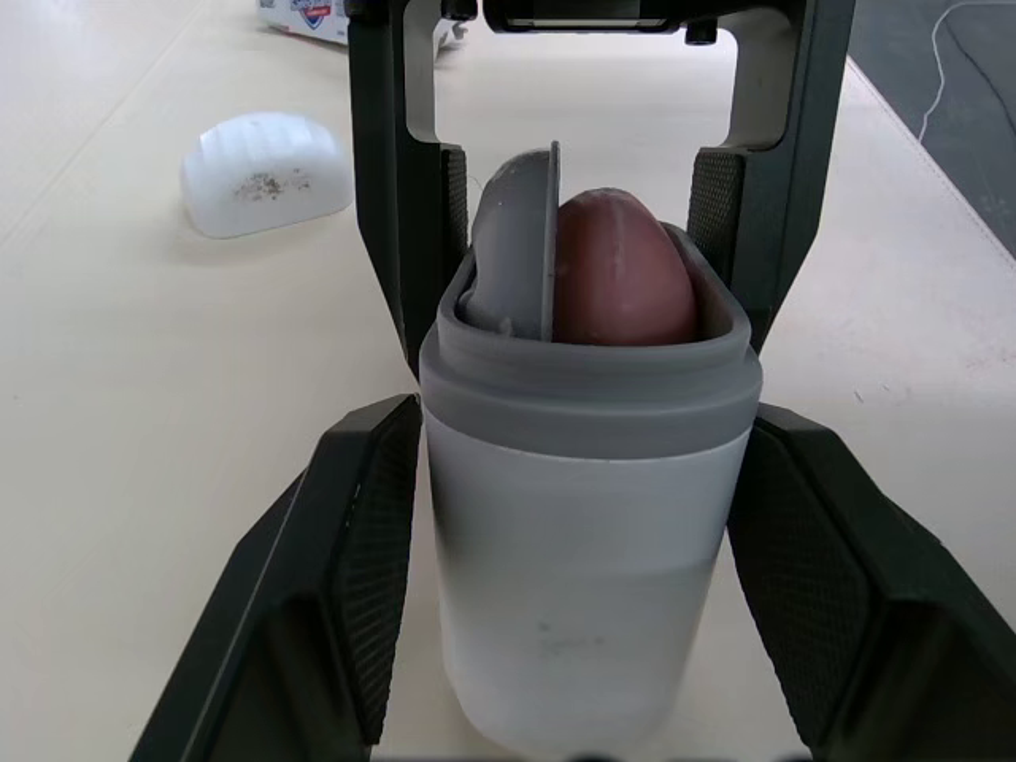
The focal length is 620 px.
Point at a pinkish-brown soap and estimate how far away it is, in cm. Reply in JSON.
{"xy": [619, 261], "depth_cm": 7.9}
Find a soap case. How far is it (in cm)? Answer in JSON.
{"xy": [580, 540], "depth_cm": 7.4}
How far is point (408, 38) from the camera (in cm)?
9.7
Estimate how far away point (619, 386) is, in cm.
6.8
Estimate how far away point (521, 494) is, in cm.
7.3
